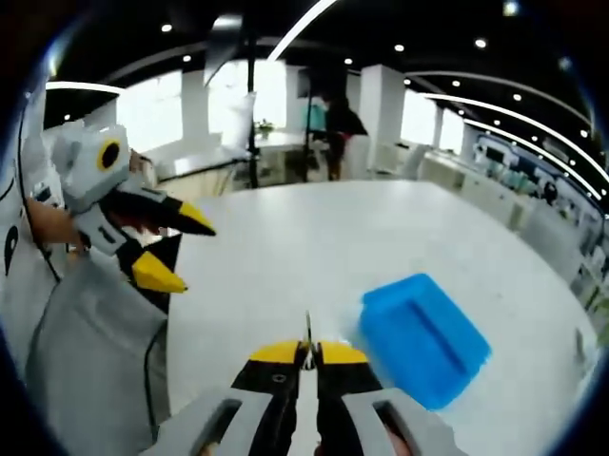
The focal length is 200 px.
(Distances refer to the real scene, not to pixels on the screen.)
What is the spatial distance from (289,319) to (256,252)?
0.169m

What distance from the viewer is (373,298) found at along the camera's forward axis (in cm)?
24.1

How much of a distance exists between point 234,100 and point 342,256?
0.818 metres

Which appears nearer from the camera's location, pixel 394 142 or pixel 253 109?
pixel 253 109

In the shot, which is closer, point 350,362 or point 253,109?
point 350,362

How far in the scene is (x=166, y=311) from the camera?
247 mm

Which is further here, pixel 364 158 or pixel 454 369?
pixel 364 158

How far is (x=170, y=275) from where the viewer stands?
13.3 centimetres

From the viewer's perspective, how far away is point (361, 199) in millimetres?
629

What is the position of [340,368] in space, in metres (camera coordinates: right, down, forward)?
(0.014, 0.055, 0.075)

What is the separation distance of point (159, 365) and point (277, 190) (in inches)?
24.02

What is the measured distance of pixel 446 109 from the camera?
138.87 inches

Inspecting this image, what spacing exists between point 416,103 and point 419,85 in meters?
0.470

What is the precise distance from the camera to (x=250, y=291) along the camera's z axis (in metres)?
0.303

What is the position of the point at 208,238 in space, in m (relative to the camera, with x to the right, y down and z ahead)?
(-0.223, -0.008, 0.418)

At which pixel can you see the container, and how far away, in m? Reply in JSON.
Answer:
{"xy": [423, 336], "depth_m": 0.230}

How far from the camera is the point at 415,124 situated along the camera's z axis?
12.056 feet

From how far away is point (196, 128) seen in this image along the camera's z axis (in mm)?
2963
